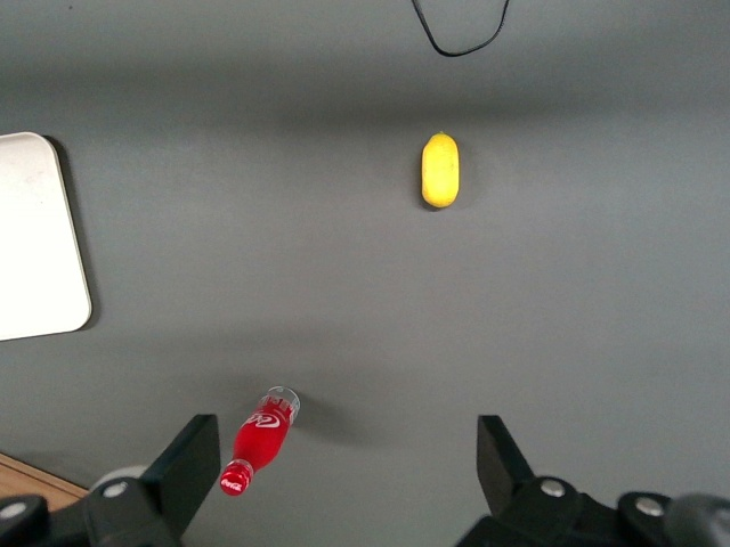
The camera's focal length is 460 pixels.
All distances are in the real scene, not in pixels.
<question>Please determine how far apart point (416,488) and point (273,521) are. A rough figure will do.</question>
<answer>It's about 21 centimeters.</answer>
<question>Range to point (273,521)? A rough figure will do.</question>
<answer>About 64 centimeters.</answer>
<question>what is distance of point (416,488) to the camera
A rough figure will do.</question>
<answer>About 63 centimeters from the camera.</answer>
